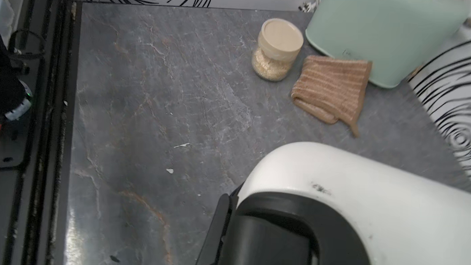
Input: From this photo, how wide is the round beige container seen at (280,41)?
Output: approx. 7.3 centimeters
Input: How wide is the striped cloth seen at (327,93) from the gripper's point of view?
Output: approx. 14.3 centimeters
Input: Estimate the true distance between the striped cloth seen at (327,93) and the round beige container seen at (280,41).
Output: approx. 13.3 centimeters
Input: How much distance separates the camera from the round beige container seen at (280,41)?
Output: approx. 39.9 centimeters
